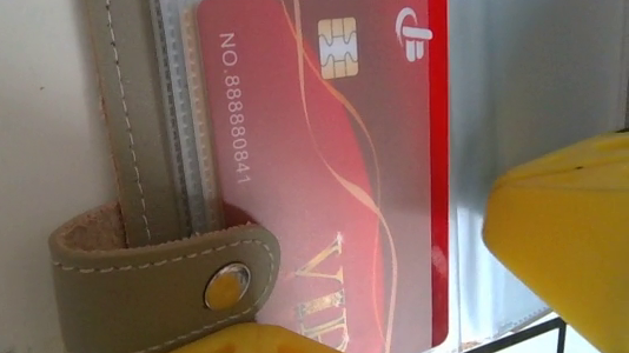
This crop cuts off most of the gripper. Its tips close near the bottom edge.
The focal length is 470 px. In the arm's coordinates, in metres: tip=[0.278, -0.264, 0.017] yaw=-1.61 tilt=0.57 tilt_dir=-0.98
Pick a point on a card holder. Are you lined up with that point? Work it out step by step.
Card holder: pixel (132, 272)
Going straight down, the gripper lands at: (239, 331)
Error right in the picture ≈ -0.026 m
Error up in the picture ≈ 0.023 m
Picture right, in the arm's axes = (cos(yaw), sin(yaw)) = (cos(-1.61), sin(-1.61)) = (-0.039, -0.999)
Picture up, in the arm's axes = (-sin(yaw), cos(yaw)) = (0.999, -0.039)
Move = error right × picture right + error up × picture up = -0.026 × (-0.039, -0.999) + 0.023 × (0.999, -0.039) = (0.024, 0.025) m
Target = tip + move = (0.278, -0.264) + (0.024, 0.025) = (0.302, -0.239) m
Length of the move = √(0.024² + 0.025²) = 0.035 m
Lined up (within 0.02 m)? 0.035 ≥ 0.02, so no
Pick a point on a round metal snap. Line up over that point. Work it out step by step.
Round metal snap: pixel (226, 286)
Going straight down, the gripper lands at: (239, 331)
Error right in the picture ≈ -0.010 m
Error up in the picture ≈ 0.018 m
Picture right, in the arm's axes = (cos(yaw), sin(yaw)) = (cos(-1.61), sin(-1.61)) = (-0.039, -0.999)
Picture up, in the arm's axes = (-sin(yaw), cos(yaw)) = (0.999, -0.039)
Move = error right × picture right + error up × picture up = -0.010 × (-0.039, -0.999) + 0.018 × (0.999, -0.039) = (0.018, 0.009) m
Target = tip + move = (0.278, -0.264) + (0.018, 0.009) = (0.296, -0.255) m
Length of the move = √(0.018² + 0.009²) = 0.02012 m
Lined up before the move (within 0.02 m)? 0.02012 ≥ 0.02, so no
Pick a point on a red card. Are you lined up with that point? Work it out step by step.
Red card: pixel (326, 80)
Going straight down, the gripper lands at: (239, 331)
Error right in the picture ≈ 0.013 m
Error up in the picture ≈ 0.053 m
Picture right, in the arm's axes = (cos(yaw), sin(yaw)) = (cos(-1.61), sin(-1.61)) = (-0.039, -0.999)
Picture up, in the arm's axes = (-sin(yaw), cos(yaw)) = (0.999, -0.039)
Move = error right × picture right + error up × picture up = 0.013 × (-0.039, -0.999) + 0.053 × (0.999, -0.039) = (0.052, -0.015) m
Target = tip + move = (0.278, -0.264) + (0.052, -0.015) = (0.330, -0.279) m
Length of the move = √(0.052² + (-0.015)²) = 0.054 m
Lined up (within 0.02 m)? 0.054 ≥ 0.02, so no
